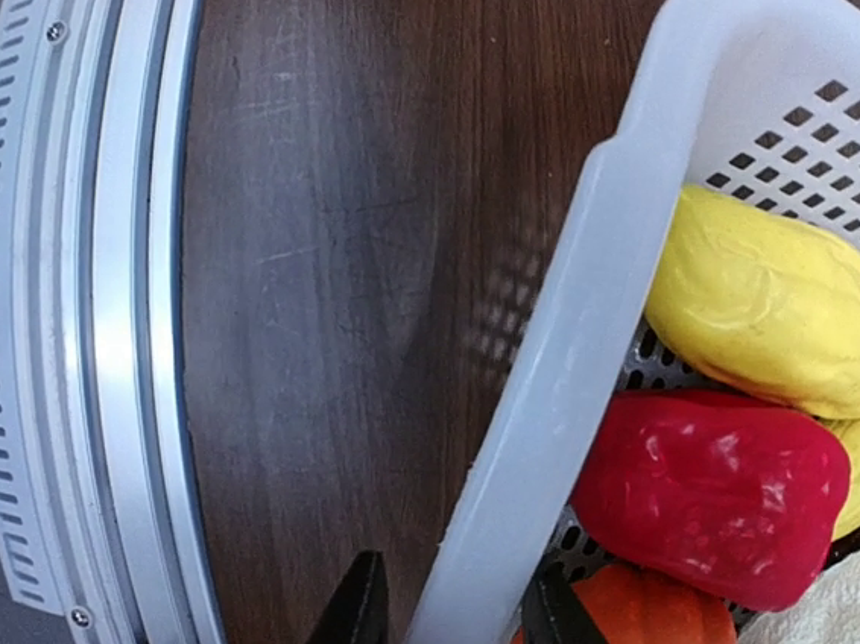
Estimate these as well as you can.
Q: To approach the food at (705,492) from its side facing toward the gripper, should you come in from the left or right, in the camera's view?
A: Left.
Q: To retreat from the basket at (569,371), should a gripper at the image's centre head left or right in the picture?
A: Left.
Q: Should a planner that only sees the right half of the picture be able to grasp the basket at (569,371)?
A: Yes.
